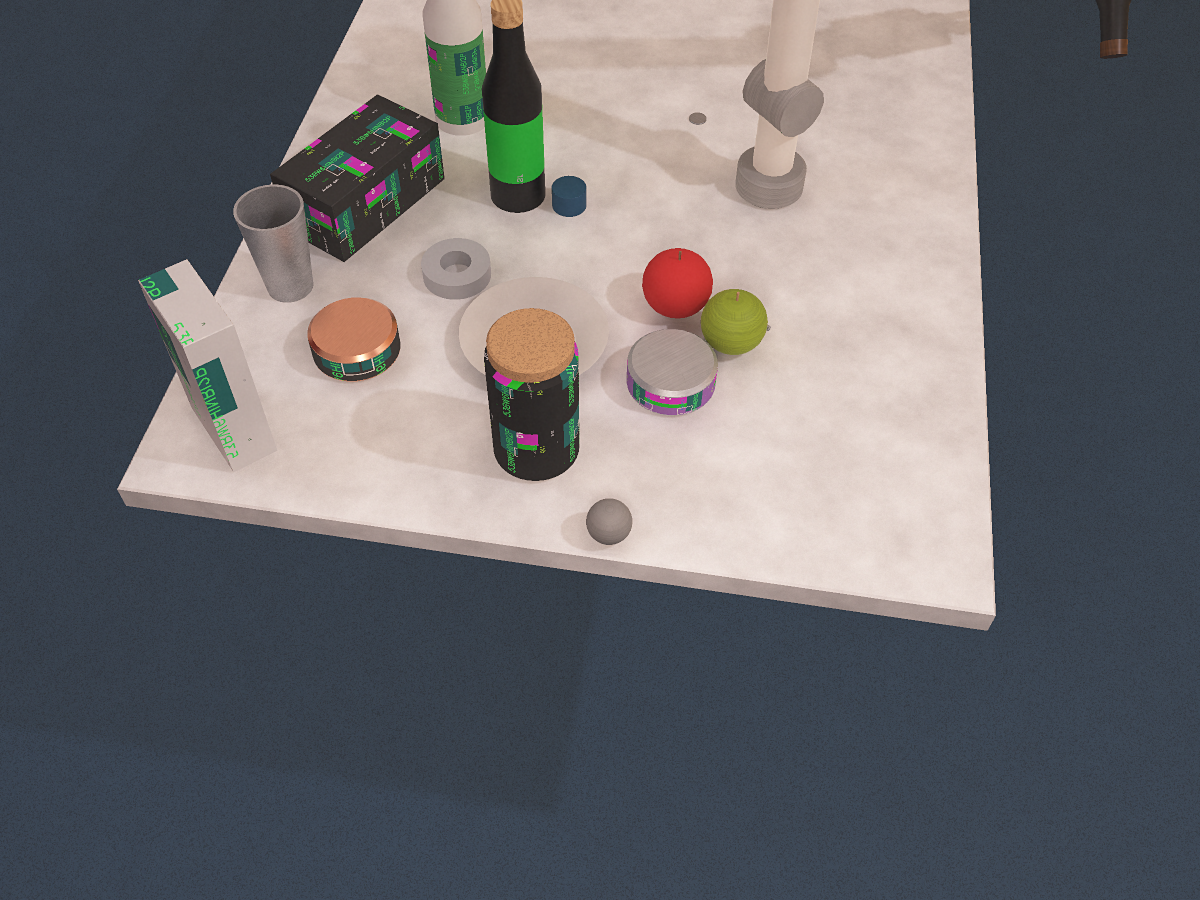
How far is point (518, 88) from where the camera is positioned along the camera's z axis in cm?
116.3

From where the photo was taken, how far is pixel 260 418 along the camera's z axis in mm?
1042

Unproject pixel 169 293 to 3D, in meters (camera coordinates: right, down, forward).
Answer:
(-0.352, -0.128, 0.970)

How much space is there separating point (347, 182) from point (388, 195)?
0.06 meters

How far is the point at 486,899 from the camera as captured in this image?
1480mm

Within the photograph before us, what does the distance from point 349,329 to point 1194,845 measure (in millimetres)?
1247

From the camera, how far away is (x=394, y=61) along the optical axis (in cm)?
144.4

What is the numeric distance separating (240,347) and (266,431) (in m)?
0.11

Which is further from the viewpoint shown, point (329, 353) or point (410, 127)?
point (410, 127)

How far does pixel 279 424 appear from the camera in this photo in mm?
1103

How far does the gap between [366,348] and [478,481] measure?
0.17 metres

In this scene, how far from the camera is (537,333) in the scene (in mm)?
971

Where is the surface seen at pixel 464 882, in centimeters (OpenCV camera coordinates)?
(-17.0, 54.4, 149.2)

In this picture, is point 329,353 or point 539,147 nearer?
point 329,353

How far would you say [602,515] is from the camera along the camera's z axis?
998 mm

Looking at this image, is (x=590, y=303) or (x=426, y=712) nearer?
(x=590, y=303)

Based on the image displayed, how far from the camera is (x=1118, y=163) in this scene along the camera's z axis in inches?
92.39
